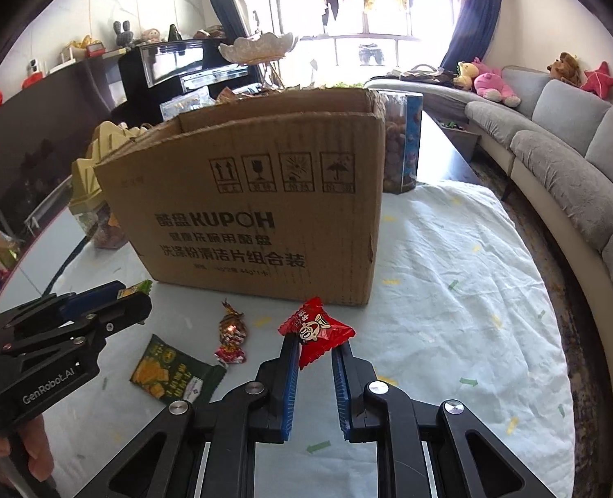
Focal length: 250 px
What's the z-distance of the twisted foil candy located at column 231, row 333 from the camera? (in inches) 7.1 in
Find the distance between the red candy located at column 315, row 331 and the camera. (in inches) 4.0 in
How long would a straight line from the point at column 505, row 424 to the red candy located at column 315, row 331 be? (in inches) 6.4 in
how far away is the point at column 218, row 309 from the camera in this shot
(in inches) 8.5 in
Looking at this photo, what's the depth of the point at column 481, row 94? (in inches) 54.8 in
